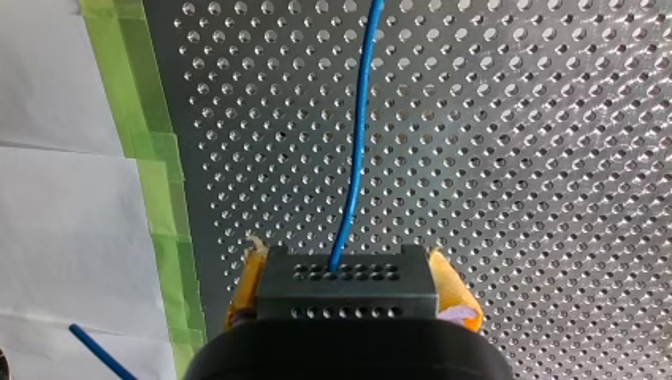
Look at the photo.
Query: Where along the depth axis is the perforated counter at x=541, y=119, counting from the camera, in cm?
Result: Estimated at 36.8 cm.
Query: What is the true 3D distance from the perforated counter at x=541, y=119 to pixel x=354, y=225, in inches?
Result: ~7.0 in
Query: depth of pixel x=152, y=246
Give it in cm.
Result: Its depth is about 47.9 cm.
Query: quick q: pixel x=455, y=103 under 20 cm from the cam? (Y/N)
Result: N
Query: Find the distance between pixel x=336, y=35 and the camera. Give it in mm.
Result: I'd estimate 353 mm.
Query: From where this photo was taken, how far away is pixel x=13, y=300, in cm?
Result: Looks like 57.1 cm.
